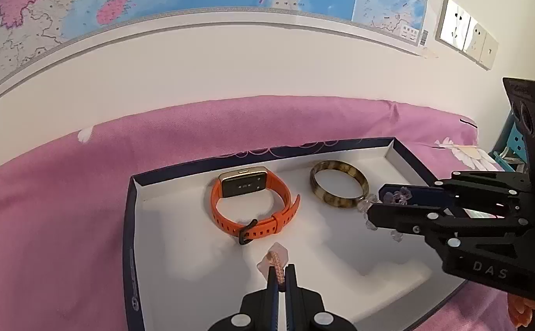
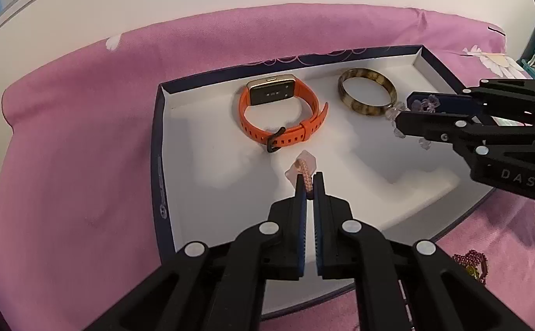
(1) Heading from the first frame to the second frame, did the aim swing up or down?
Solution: Down
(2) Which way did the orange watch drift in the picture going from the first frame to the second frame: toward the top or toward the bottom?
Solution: Toward the top
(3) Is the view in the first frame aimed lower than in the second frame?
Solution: No
